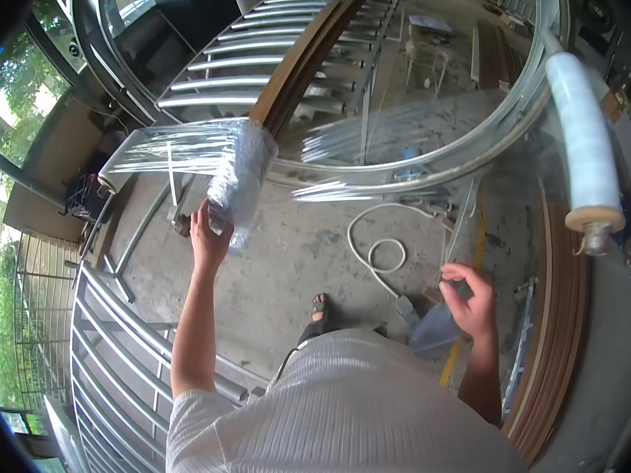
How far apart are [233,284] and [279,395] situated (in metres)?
1.444

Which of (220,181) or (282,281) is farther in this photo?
(282,281)

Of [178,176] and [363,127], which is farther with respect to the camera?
[178,176]

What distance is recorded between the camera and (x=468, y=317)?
0.299 metres

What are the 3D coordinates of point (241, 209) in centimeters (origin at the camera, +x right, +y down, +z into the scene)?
(-17.0, -6.0, 53.4)

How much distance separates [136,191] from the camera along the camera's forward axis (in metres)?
1.966

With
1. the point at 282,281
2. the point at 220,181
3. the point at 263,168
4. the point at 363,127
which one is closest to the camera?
the point at 220,181

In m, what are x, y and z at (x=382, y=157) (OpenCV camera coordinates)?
(0.482, -0.572, 1.655)

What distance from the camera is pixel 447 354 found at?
1.252 metres

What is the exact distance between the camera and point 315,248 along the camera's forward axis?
61.22 inches

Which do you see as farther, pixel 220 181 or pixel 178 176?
pixel 178 176

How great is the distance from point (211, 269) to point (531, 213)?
80.76 inches

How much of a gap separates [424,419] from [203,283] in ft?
1.378

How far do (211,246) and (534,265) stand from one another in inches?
75.94

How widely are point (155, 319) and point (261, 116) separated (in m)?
1.924

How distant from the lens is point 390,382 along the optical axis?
25.9cm

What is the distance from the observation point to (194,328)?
1.222ft

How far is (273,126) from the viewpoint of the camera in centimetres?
58.2

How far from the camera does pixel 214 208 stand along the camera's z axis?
508 mm

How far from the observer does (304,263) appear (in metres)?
1.538

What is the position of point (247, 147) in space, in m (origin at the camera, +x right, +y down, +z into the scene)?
(-0.158, -0.204, 0.521)

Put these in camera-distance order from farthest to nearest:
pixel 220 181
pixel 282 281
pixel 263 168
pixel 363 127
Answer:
pixel 282 281, pixel 363 127, pixel 263 168, pixel 220 181

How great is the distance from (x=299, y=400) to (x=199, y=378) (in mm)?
208
